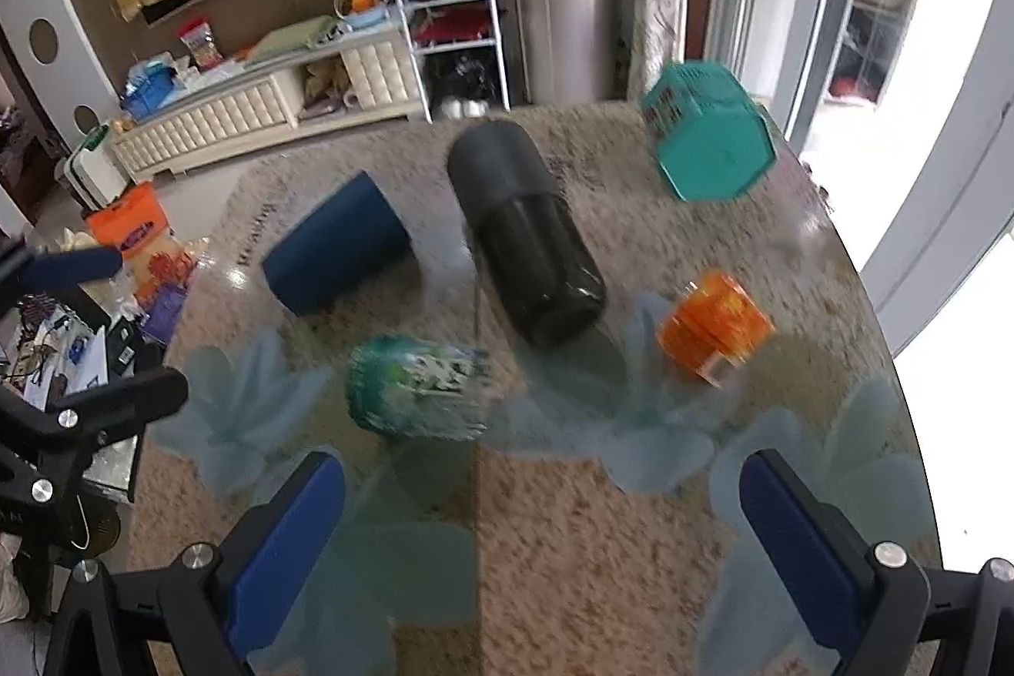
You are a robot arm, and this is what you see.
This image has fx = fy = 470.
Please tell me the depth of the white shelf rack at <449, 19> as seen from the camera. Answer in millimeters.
The white shelf rack at <449, 19> sits about 1478mm away.
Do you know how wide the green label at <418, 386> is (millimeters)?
Around 58mm across.
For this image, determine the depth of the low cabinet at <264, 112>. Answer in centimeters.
161.9cm, roughly.
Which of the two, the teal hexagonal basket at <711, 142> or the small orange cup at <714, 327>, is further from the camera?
Looks like the teal hexagonal basket.
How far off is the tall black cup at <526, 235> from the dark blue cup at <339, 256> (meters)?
About 0.148m apart.
